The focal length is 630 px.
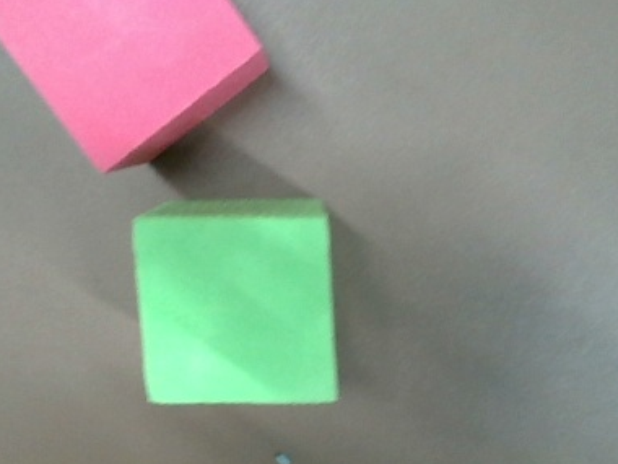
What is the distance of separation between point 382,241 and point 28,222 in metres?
0.142

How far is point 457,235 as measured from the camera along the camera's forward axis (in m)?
0.250

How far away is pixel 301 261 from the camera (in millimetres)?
189

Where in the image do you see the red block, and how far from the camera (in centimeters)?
(121, 23), 17.7 centimeters

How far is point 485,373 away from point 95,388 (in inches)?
6.43

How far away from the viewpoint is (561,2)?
0.238 meters

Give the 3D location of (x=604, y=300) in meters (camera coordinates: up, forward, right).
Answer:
(-0.027, 0.255, 0.117)

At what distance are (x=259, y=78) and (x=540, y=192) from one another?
0.116 metres

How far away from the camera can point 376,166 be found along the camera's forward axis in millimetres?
246

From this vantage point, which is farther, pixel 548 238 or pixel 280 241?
pixel 548 238

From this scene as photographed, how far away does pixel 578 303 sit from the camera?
25.5 centimetres

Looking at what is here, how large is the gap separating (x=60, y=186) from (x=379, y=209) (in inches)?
4.94

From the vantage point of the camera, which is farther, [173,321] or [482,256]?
[482,256]

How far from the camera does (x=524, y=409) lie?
0.859 ft

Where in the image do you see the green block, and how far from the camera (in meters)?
(236, 305), 0.190 meters

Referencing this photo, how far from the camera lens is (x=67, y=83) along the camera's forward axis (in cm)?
17.8

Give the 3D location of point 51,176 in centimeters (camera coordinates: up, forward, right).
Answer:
(2.2, 24.5, -10.2)

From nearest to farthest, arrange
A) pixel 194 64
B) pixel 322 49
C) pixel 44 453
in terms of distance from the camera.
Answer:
1. pixel 194 64
2. pixel 322 49
3. pixel 44 453

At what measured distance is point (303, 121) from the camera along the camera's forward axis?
243 millimetres
